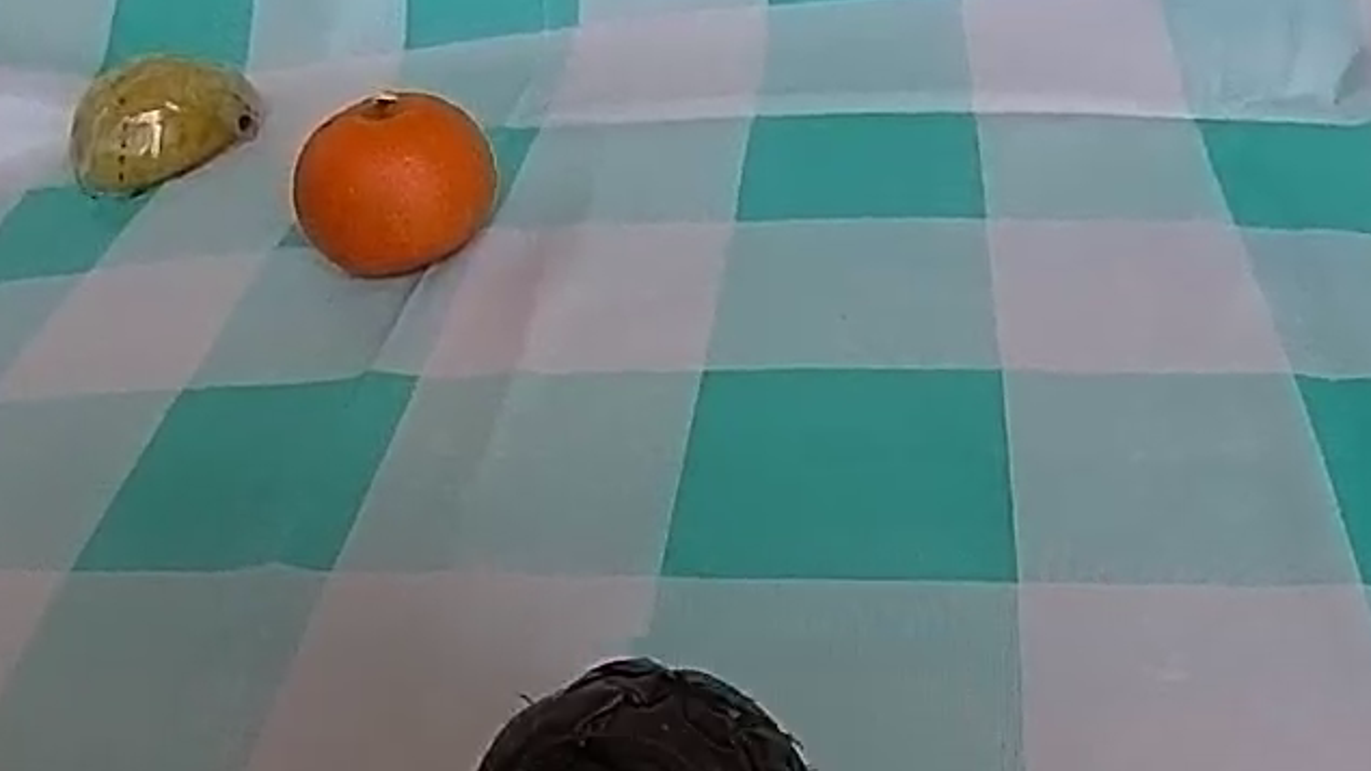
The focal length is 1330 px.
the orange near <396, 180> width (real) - 1.8 inches
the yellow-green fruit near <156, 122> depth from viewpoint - 13.8 inches
